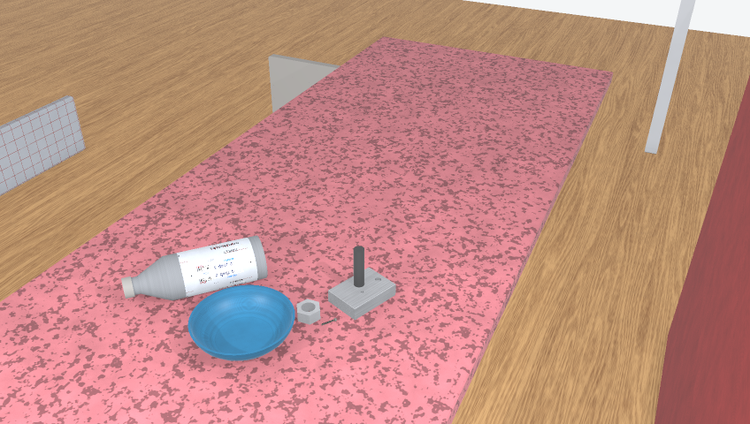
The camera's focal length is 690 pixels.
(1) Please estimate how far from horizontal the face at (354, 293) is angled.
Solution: Roughly 0°.
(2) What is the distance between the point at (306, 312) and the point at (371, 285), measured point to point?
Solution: Roughly 11 cm.
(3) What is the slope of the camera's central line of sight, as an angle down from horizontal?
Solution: Roughly 32°.
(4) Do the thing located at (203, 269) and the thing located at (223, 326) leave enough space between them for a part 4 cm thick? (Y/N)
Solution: N.
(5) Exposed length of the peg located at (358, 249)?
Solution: Roughly 6 cm.
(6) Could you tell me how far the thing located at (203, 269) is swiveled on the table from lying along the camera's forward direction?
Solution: Roughly 67°.
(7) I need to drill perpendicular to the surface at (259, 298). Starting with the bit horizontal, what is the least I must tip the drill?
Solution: Roughly 35°.
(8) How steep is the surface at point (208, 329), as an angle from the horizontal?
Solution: Roughly 36°.
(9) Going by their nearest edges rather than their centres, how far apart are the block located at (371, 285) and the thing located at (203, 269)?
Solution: Roughly 10 cm.
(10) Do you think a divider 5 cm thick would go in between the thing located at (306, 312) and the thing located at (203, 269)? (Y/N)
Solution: Y.
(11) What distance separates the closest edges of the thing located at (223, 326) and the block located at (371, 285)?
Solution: Roughly 7 cm.
